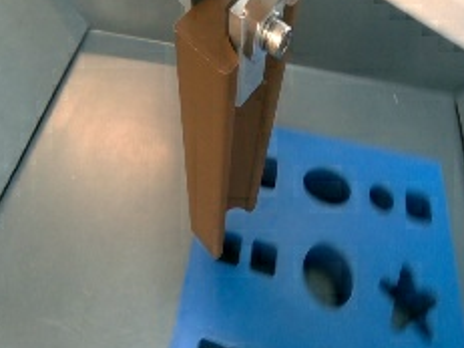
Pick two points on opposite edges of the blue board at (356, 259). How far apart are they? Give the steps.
True size ≈ 23.1 cm
Edge pixels: (189, 259), (452, 259)
Size in pixels = 452 - 189 = 263 px
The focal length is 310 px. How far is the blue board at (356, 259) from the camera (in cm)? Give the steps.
Distance = focal length · true size / size in pixels = 310 · 23.1 / 263 = 27.2 cm
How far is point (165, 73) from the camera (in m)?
0.455
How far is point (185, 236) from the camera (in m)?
0.347
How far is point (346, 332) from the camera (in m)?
0.251
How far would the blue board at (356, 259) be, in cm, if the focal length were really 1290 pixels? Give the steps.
Distance = focal length · true size / size in pixels = 1290 · 23.1 / 263 = 113.3 cm
